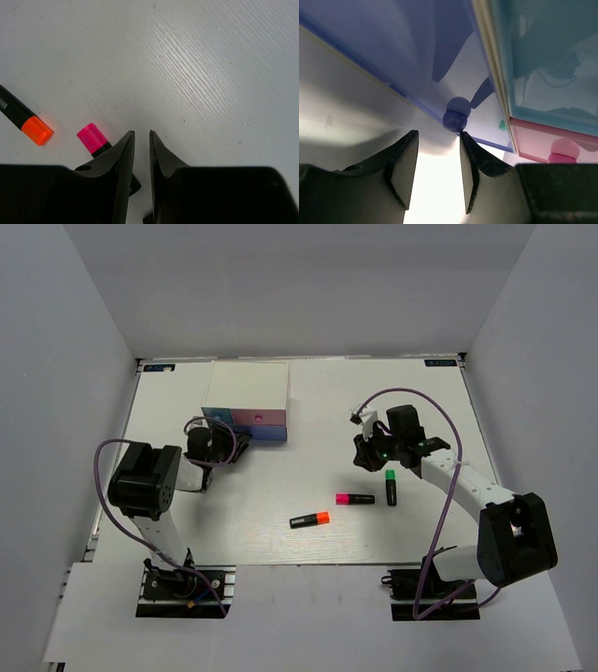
estimated depth of the pink highlighter located at (x=93, y=139) = 9.0 in
camera range to the surface at (x=24, y=115) = 9.4 in
real distance the surface at (x=253, y=127) to the pink highlighter located at (x=93, y=139) = 7.8 in
depth reading for the surface at (x=140, y=59) = 9.1 in
sensor-to-surface at (x=253, y=127) distance = 8.8 in
